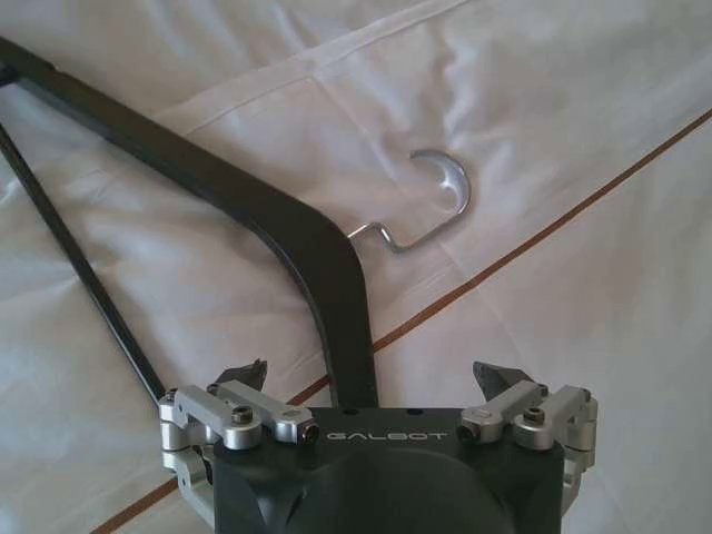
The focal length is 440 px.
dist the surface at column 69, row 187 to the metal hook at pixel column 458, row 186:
23.5 cm
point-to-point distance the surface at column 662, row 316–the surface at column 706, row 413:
6.8 cm
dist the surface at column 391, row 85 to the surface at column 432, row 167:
6.4 cm
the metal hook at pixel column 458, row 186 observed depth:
28.9 cm
